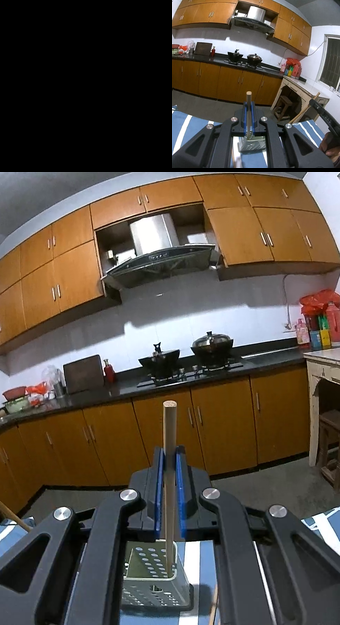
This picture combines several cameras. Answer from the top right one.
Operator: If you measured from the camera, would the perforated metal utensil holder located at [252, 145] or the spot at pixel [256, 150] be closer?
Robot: The perforated metal utensil holder located at [252, 145]
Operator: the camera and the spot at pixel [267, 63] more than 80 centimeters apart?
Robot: Yes
